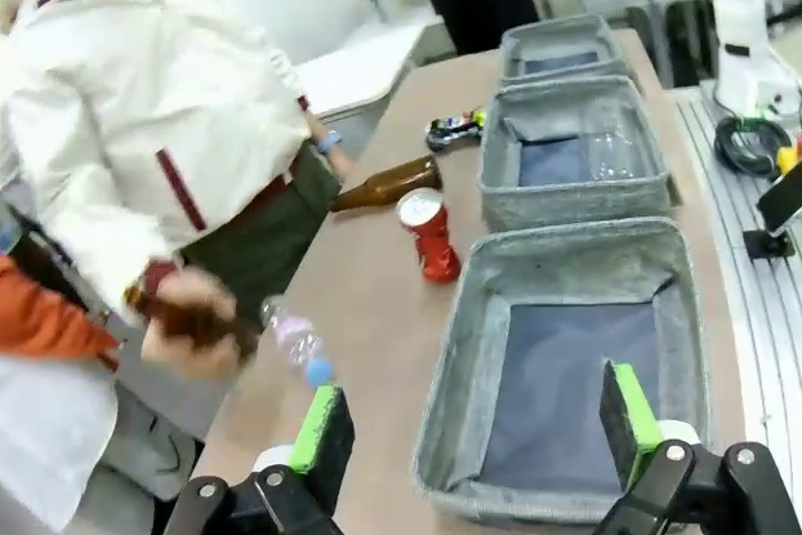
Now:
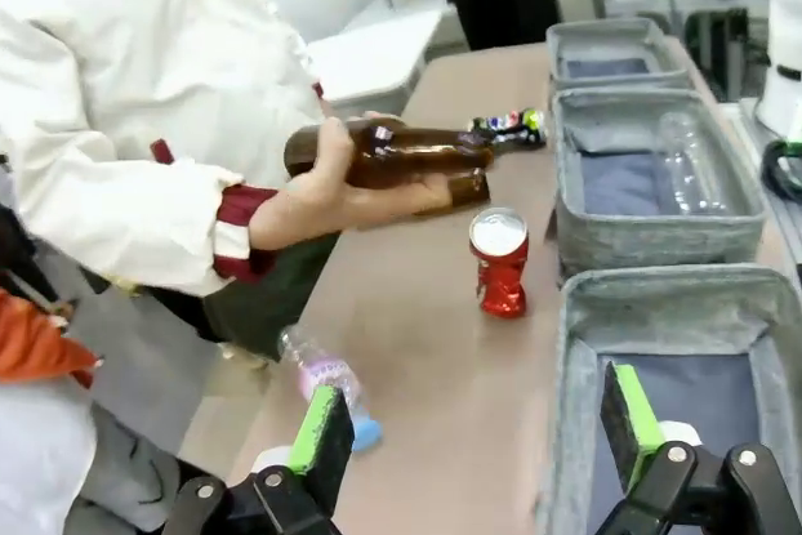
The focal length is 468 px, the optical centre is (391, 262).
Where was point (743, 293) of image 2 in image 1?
[643, 246]
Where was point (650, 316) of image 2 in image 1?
[558, 272]
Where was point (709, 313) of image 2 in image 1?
[613, 267]
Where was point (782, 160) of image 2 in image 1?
[735, 136]
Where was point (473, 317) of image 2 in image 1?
[418, 284]
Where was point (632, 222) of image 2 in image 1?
[531, 191]
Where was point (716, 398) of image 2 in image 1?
[617, 340]
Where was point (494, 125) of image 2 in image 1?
[449, 125]
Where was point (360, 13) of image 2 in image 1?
[359, 28]
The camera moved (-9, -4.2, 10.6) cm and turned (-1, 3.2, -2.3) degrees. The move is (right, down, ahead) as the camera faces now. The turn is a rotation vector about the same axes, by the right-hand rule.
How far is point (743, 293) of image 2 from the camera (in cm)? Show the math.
In image 1: (643, 246)
Lens distortion: too large to triangulate
Depth by eye ≈ 34.4 cm
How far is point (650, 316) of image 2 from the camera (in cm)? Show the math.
In image 1: (558, 272)
Lens distortion: too large to triangulate
Depth by eye ≈ 39.5 cm
